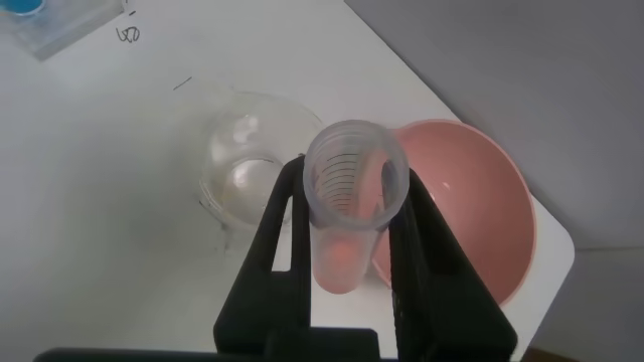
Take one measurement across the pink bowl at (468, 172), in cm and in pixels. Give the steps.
Real size: about 13.6 cm
Edges: (434, 119), (528, 270)
Apparent size = sqrt((528 - 434)^2 + (270 - 119)^2) = 178 px
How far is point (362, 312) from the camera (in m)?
0.283
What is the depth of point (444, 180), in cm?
30.1
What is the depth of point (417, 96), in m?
0.348
